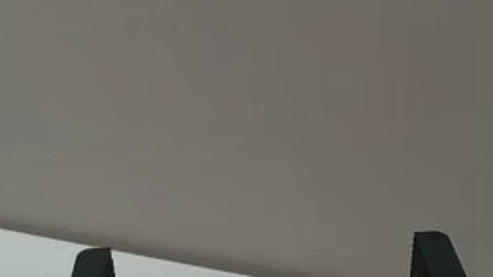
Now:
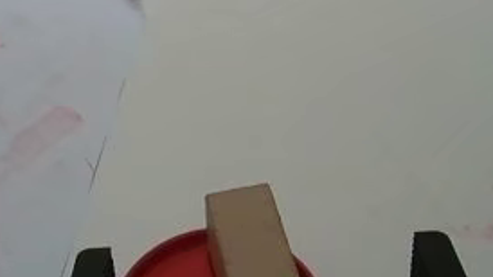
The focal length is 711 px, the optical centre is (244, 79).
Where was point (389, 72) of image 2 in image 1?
out of view
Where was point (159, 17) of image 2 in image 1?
out of view
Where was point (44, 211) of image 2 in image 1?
out of view
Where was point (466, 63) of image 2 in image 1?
out of view
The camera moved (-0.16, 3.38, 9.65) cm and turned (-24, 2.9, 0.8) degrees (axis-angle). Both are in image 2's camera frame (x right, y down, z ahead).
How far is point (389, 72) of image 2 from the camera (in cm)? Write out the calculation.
In image 1: out of view, so can't triangulate
Depth by eye ≈ 28.7 cm
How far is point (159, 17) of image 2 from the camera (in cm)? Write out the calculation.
In image 1: out of view, so can't triangulate
Depth by eye ≈ 30.4 cm
